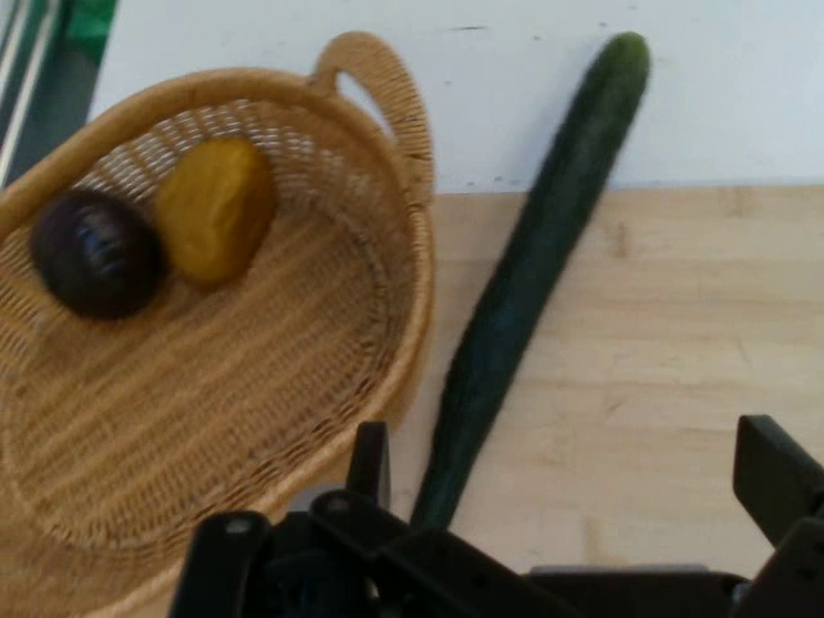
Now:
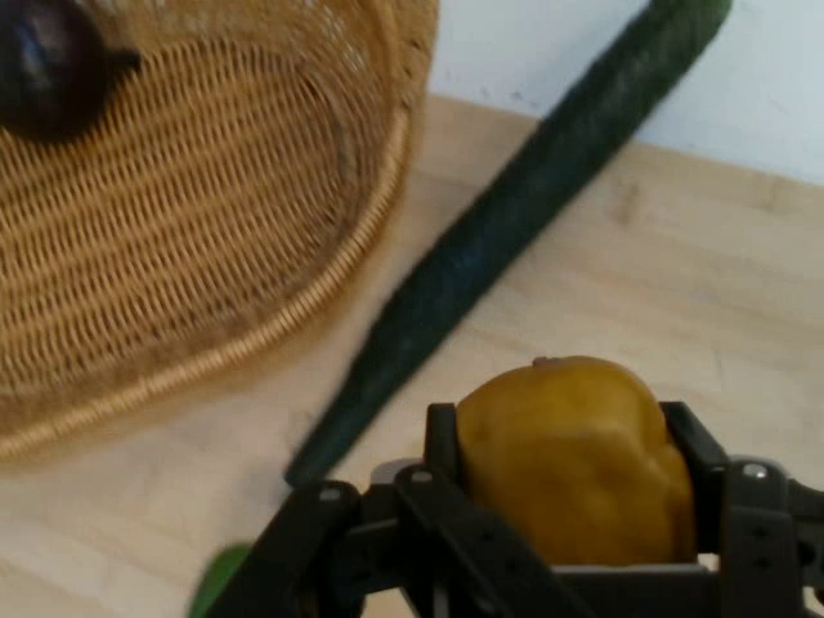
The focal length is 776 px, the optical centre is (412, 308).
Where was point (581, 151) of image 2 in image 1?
[570, 208]
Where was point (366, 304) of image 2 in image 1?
[425, 382]
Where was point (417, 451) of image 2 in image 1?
[507, 496]
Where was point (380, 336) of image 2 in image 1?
[449, 404]
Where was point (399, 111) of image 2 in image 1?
[417, 212]
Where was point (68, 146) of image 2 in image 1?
[136, 318]
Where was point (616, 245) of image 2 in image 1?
[621, 277]
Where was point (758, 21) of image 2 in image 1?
[680, 68]
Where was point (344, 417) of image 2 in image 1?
[437, 482]
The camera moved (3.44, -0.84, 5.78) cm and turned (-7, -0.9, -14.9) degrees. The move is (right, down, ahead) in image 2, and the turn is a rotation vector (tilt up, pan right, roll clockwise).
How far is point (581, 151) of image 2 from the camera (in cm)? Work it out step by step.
In image 1: (570, 208)
Lens distortion: small
With the camera's turn undone = (570, 208) rotated by (7, 0.9, 14.9) degrees = (619, 157)
Disparity in x = 619 - 581 = 38 px
Pixels from centre = 619 - 412 = 207 px
Depth = (focal length · move right - pixels from centre · move ahead) / disparity = (776 · 3.44 - 207 · 5.78) / 38 = (2669.44 - 1196.46) / 38 = 1472.98 / 38 = 38.8 cm
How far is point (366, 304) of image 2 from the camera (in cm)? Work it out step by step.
In image 1: (425, 382)
Lens distortion: small
With the camera's turn undone = (425, 382) rotated by (7, 0.9, 14.9) degrees = (430, 290)
Disparity in x = 430 - 366 = 64 px
Pixels from centre = 430 - 412 = 18 px
Depth = (focal length · move right - pixels from centre · move ahead) / disparity = (776 · 3.44 - 18 · 5.78) / 64 = (2669.44 - 104.04) / 64 = 2565.4 / 64 = 40.1 cm
